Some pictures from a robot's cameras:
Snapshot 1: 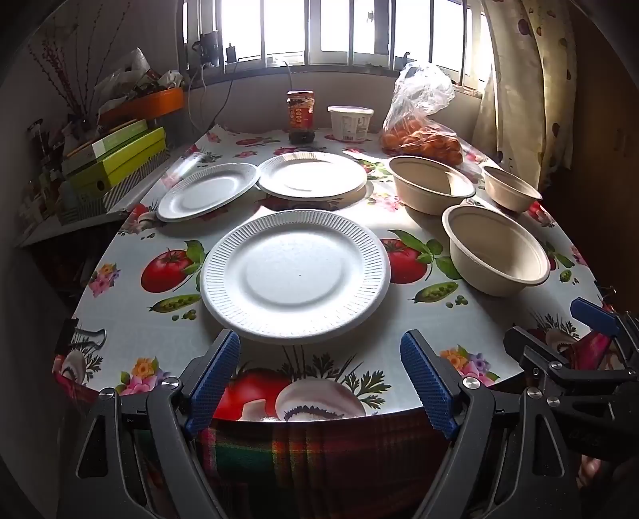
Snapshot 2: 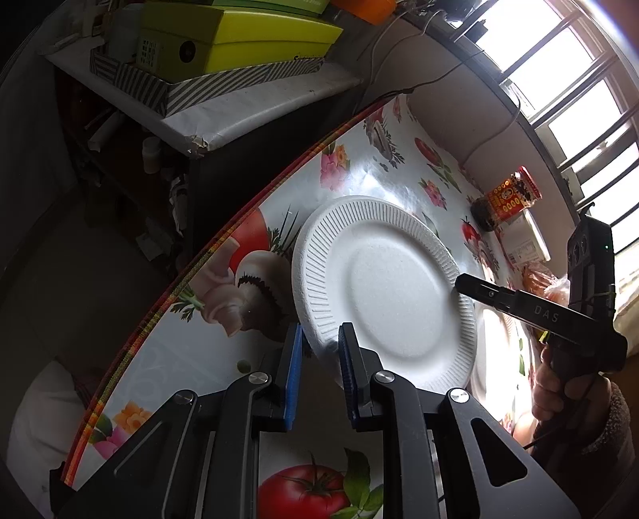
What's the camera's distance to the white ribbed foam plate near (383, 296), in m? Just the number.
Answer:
0.172
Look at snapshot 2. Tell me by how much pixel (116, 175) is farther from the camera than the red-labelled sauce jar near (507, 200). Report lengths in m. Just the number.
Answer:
0.058
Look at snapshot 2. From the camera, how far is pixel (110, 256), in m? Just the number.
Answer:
0.595
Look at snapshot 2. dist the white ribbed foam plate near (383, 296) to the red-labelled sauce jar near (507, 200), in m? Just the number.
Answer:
0.334
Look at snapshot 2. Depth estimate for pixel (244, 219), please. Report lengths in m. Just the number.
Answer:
0.139
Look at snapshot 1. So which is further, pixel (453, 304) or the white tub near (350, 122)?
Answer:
white tub near (350, 122)
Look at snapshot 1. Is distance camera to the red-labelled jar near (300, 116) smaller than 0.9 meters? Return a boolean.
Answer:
true
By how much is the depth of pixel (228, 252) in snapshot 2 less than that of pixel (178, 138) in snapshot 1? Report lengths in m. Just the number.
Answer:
0.536
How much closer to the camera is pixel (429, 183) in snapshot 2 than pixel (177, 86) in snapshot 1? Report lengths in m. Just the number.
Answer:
0.202
